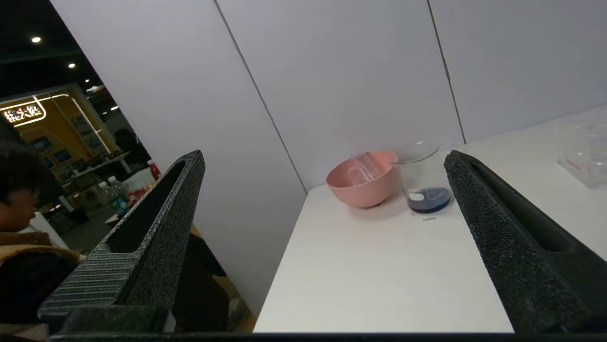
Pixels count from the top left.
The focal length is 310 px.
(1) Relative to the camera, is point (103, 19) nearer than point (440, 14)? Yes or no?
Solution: No.
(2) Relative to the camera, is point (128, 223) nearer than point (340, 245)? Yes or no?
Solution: Yes.
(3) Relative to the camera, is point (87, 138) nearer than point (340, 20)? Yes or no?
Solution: No.
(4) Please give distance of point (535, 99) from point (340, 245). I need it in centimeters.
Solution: 49.3
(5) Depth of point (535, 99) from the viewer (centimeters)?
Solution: 61.0
